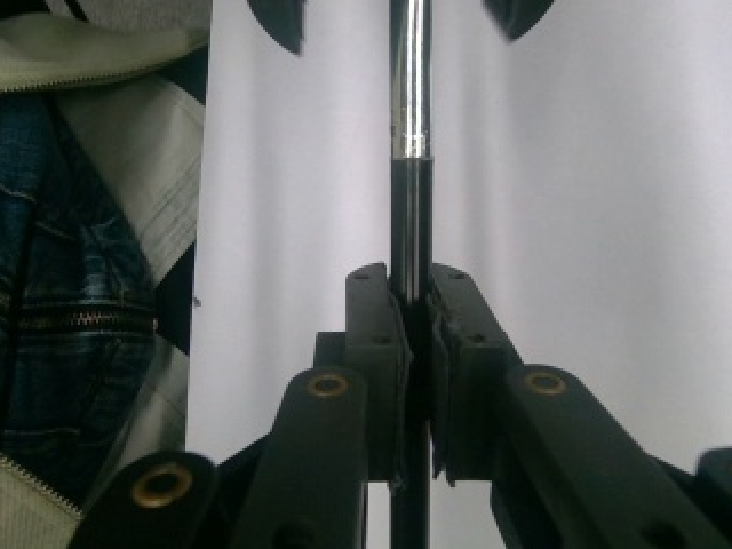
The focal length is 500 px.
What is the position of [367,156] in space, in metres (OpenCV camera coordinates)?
(0.000, -0.044, 0.184)

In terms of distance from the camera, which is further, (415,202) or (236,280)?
(236,280)

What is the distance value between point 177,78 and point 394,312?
27.4 cm

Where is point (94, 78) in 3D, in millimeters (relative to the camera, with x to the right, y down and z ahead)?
(-144, -104, 261)

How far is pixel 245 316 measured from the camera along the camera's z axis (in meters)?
0.173

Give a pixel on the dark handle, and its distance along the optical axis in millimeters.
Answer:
(410,216), 93 millimeters

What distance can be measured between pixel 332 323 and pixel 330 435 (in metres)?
0.112

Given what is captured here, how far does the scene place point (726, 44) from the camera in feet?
0.621

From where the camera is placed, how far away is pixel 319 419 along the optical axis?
0.207 feet

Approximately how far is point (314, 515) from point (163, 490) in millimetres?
18

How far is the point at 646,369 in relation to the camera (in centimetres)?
16.6

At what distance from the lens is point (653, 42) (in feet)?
0.625

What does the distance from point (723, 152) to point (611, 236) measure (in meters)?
0.054

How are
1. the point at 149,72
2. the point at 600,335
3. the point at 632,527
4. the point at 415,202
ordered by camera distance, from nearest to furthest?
the point at 632,527, the point at 415,202, the point at 600,335, the point at 149,72

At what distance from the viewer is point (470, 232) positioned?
6.97 inches

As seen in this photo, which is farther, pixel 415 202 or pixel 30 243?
pixel 30 243

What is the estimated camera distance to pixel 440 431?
0.277 feet

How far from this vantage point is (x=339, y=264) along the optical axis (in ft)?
0.577
